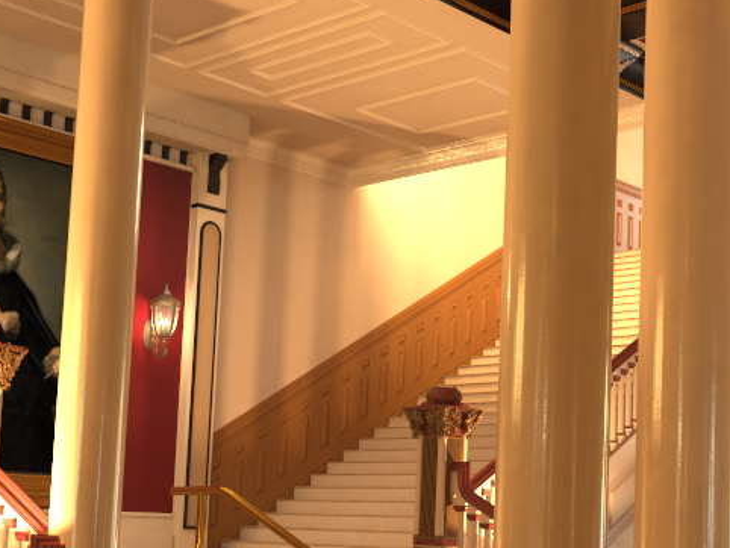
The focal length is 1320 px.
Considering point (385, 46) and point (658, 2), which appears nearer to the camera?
point (658, 2)

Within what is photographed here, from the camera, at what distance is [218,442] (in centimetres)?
1371

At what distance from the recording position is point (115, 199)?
6.71m

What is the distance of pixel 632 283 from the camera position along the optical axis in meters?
17.9

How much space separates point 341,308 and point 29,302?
4343mm

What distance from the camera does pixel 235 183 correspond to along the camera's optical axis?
1429 cm

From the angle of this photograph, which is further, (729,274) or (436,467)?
(436,467)

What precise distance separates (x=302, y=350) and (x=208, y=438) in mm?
1975

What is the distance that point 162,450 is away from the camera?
42.3 ft

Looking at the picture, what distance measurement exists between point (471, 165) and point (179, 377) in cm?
583

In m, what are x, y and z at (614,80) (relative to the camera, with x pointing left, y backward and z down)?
(-0.78, -4.22, -0.60)

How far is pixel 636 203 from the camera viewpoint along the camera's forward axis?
20.3m

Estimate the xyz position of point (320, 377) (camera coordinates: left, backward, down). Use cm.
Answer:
(48, -1492, 119)

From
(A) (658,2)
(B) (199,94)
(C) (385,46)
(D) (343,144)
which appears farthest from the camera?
(D) (343,144)

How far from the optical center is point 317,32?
448 inches

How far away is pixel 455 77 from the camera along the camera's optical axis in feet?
40.7

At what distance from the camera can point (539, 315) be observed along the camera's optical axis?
4.01m

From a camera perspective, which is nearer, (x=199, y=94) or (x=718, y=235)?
(x=718, y=235)

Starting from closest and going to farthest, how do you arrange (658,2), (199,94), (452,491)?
1. (658,2)
2. (452,491)
3. (199,94)

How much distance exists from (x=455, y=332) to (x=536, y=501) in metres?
12.9

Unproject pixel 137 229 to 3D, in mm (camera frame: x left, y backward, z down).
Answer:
(1166, -6811, -222)

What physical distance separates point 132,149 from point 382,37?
4.99m

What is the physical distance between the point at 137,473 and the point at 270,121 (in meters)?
3.89
